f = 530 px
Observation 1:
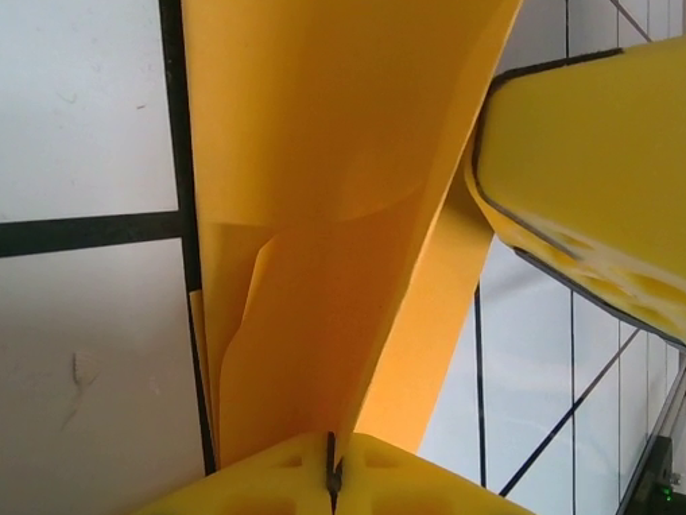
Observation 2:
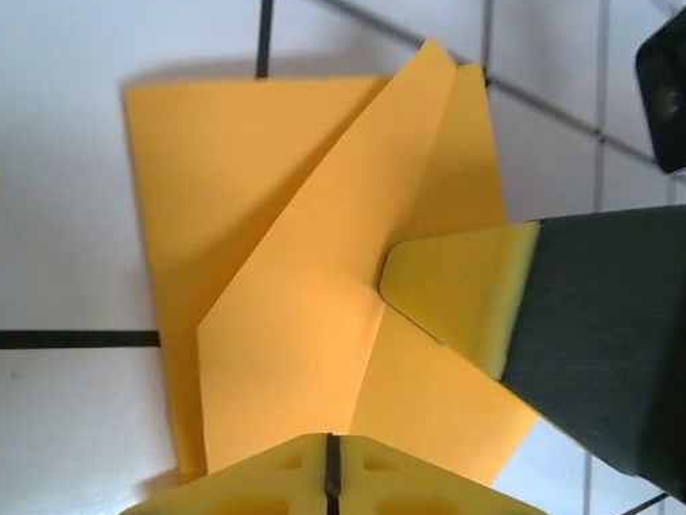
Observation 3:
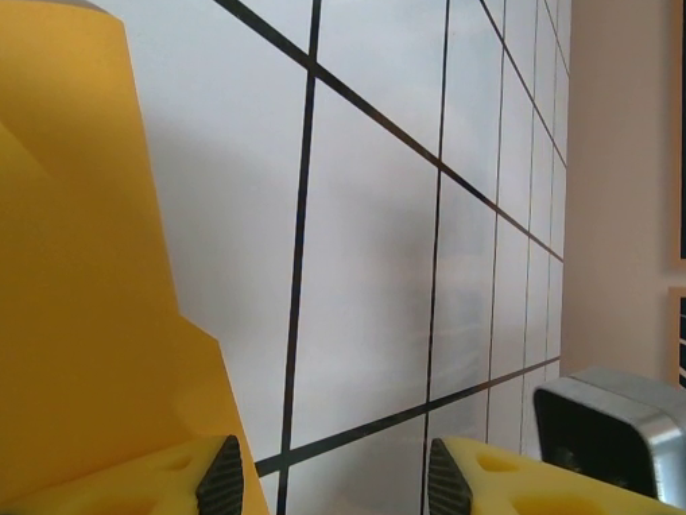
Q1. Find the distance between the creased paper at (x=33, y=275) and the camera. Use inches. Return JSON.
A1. {"result_in": 2.8}

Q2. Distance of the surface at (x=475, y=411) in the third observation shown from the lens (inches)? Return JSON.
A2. {"result_in": 11.0}

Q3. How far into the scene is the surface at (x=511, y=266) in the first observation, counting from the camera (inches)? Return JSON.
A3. {"result_in": 7.2}

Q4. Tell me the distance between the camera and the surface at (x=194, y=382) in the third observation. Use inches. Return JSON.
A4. {"result_in": 3.8}

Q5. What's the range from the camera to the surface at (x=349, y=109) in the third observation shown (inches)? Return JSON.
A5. {"result_in": 6.2}

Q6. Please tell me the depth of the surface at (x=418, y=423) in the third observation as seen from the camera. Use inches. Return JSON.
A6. {"result_in": 8.2}

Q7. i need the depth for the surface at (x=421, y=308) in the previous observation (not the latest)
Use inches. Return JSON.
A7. {"result_in": 5.1}

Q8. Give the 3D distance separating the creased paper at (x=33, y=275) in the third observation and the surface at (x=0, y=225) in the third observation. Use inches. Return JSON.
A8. {"result_in": 0.3}

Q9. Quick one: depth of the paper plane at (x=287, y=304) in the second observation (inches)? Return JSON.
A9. {"result_in": 5.3}

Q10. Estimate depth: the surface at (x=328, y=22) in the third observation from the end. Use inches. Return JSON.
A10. {"result_in": 3.3}

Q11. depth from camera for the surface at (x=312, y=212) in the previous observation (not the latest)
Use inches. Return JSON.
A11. {"result_in": 5.4}

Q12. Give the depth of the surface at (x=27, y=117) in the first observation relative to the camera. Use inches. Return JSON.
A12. {"result_in": 2.4}

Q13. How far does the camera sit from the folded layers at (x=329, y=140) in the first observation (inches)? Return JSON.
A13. {"result_in": 3.5}

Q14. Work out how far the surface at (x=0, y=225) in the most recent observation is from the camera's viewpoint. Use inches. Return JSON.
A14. {"result_in": 2.6}

